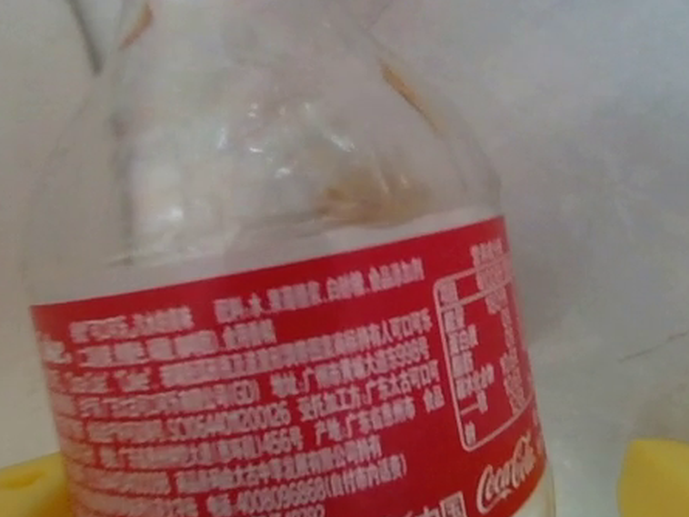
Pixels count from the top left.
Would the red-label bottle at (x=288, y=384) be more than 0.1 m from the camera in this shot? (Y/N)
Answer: N.
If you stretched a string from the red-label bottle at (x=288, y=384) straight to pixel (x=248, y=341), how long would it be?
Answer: Measured point to point, the red-label bottle at (x=288, y=384) and pixel (x=248, y=341) are 0.006 m apart.
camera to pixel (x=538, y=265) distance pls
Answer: In this image, the depth of pixel (x=538, y=265) is roughly 0.100 m.
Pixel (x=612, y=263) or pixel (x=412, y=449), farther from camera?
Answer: Of the two, pixel (x=612, y=263) and pixel (x=412, y=449), the farther is pixel (x=612, y=263).
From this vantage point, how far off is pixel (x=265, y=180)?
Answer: Measured from the camera, pixel (x=265, y=180) is 0.070 m away.
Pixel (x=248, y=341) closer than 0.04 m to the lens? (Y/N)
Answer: N.
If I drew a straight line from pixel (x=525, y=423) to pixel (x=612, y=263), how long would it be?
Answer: The distance separating pixel (x=525, y=423) and pixel (x=612, y=263) is roughly 0.035 m.
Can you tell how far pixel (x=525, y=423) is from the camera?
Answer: The distance from the camera to pixel (x=525, y=423) is 0.074 m.
